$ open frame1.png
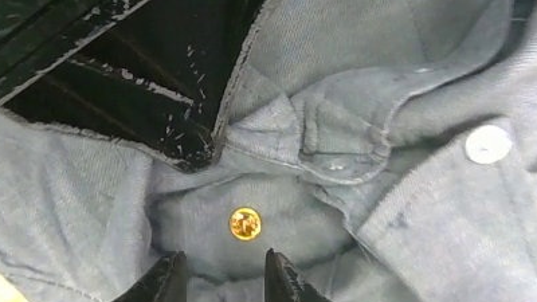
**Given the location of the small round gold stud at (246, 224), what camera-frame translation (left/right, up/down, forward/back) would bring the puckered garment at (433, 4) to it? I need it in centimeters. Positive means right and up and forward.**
[-6.2, -7.3, 1.6]

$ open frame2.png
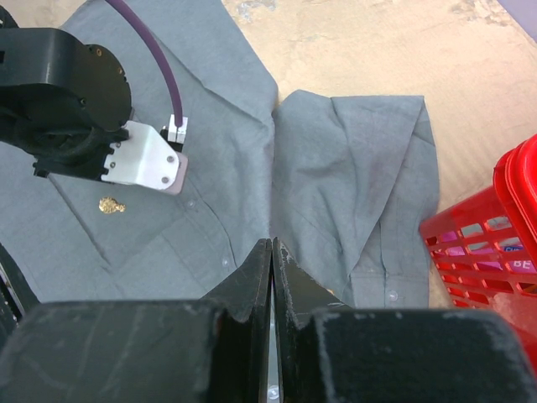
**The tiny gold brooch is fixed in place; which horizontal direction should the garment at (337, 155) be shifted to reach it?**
left

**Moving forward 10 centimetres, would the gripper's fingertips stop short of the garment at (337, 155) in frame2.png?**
yes

